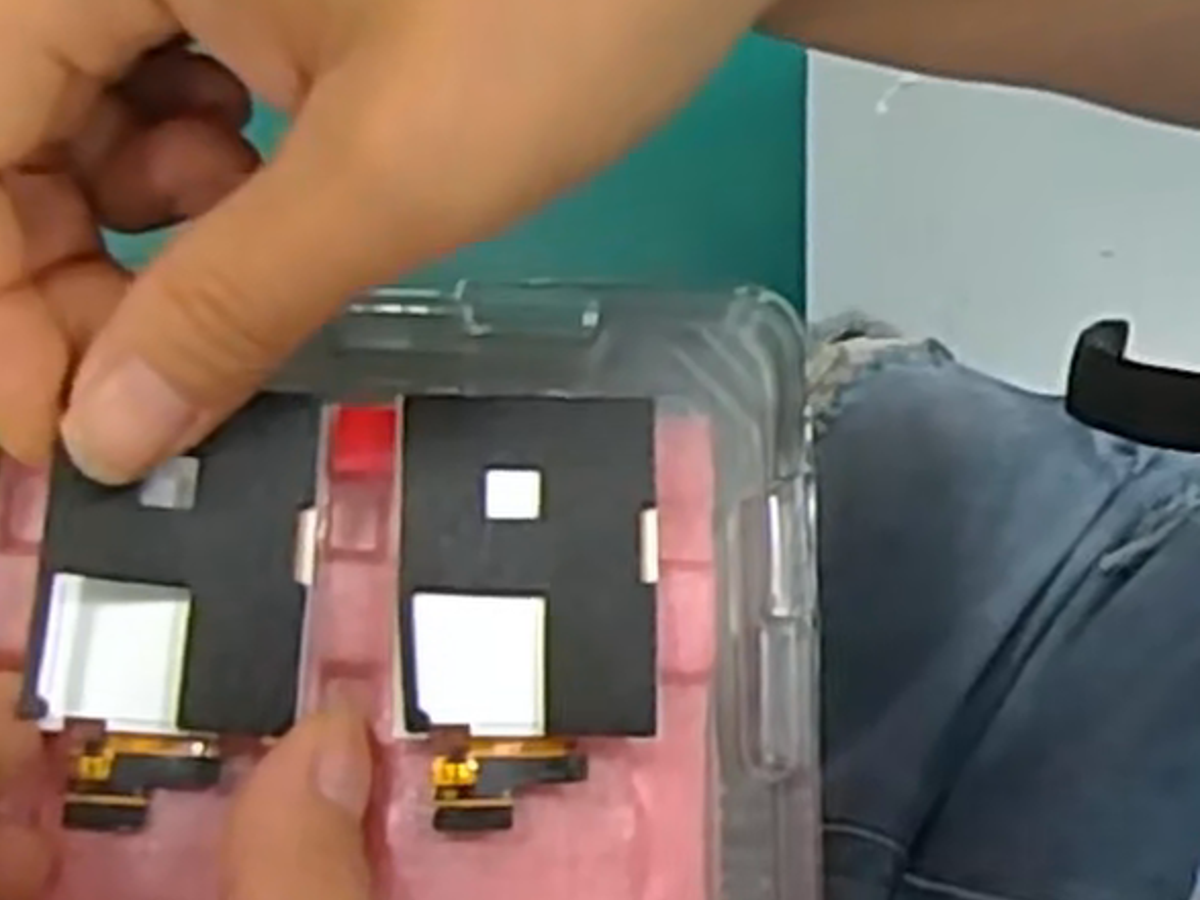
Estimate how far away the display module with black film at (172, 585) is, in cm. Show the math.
Endpoints: (318, 401), (73, 827)
Actual size ≈ 6.6 cm
Size in the image = √((318 − 73)² + (827 − 401)²) = 491 px
Focal length ≈ 1490 px
Depth = focal length × actual size / size in the image = 1490 × 6.6 / 491 = 20.0 cm
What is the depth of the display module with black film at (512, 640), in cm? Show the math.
Endpoints: (507, 397), (504, 829)
Actual size ≈ 5.7 cm
Size in the image = √((507 − 504)² + (829 − 397)²) = 432 px
Depth = focal length × actual size / size in the image = 1490 × 5.7 / 432 = 19.7 cm
